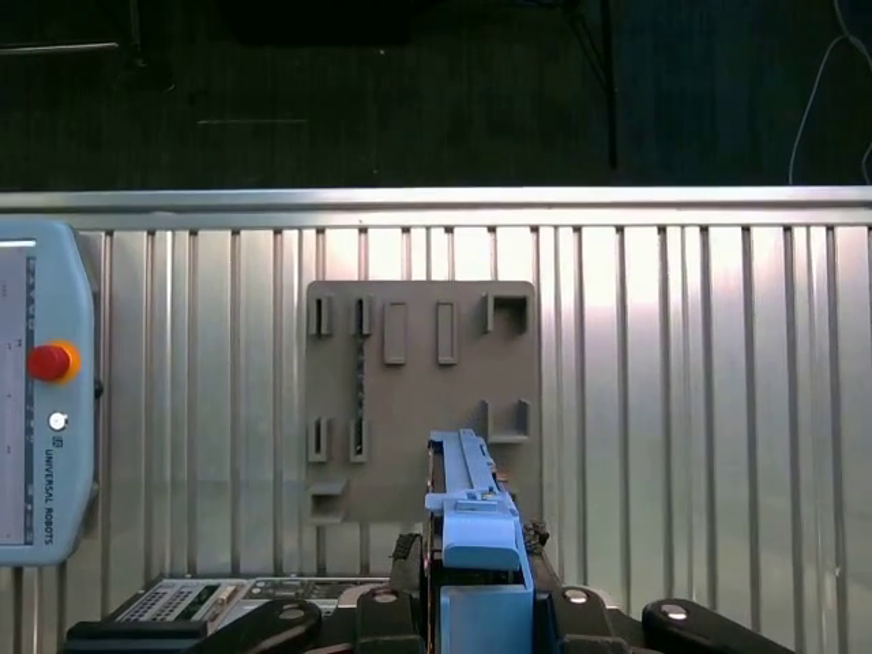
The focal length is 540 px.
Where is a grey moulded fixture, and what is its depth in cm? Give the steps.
Position in the image: (424, 388)
Edge pixels: (303, 406), (541, 406)
Span in pixels = 541 - 303 = 238 px
Actual span ≈ 21.7 cm
Distance from the camera = focal length × actual span / span in pixels = 540 × 21.7 / 238 = 49.2 cm
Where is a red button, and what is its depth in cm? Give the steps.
Position in the image: (49, 361)
Edge pixels: (49, 345), (49, 380)
Span in pixels = 380 - 345 = 35 px
Actual span ≈ 2.9 cm
Distance from the camera = focal length × actual span / span in pixels = 540 × 2.9 / 35 = 44.7 cm
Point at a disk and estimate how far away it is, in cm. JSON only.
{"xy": [477, 523], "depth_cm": 13.6}
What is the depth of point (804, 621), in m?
0.49
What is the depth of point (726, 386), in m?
0.50
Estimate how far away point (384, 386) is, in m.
0.48
